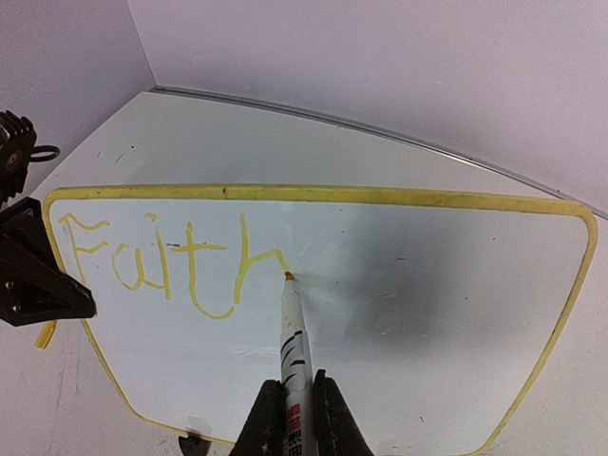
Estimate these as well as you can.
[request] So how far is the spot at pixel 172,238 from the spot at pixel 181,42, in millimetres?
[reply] 598 millimetres
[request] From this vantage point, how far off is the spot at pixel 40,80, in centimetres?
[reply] 44.4 centimetres
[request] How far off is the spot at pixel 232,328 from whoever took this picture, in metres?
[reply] 0.168 metres
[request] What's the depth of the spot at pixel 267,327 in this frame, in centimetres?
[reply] 16.3 centimetres
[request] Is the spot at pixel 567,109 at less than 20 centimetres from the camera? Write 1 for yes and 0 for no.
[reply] 0
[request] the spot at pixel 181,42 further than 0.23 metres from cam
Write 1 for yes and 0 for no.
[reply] 1
